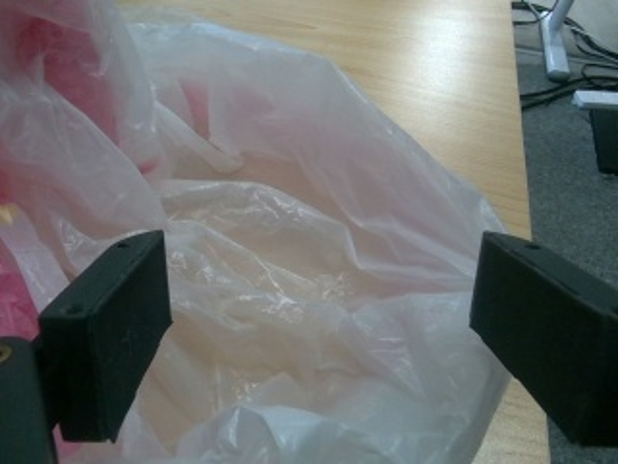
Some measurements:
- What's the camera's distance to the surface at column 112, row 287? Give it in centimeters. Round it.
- 7 centimeters.
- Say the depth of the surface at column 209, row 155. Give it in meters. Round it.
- 0.20 meters.
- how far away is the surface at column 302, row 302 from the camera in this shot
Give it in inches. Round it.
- 5 inches.
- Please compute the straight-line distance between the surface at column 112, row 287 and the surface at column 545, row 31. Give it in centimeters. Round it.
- 195 centimeters.
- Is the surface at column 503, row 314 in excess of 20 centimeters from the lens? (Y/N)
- N.
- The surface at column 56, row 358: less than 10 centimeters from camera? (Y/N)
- Y.
